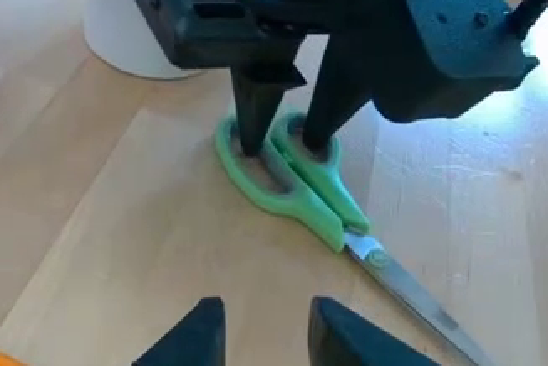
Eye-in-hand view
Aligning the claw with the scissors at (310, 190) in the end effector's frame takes 4.6 centimetres to the right and 2.5 centimetres down.
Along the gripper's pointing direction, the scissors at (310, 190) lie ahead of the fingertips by 18.6 centimetres.
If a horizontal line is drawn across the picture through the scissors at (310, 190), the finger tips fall below it.
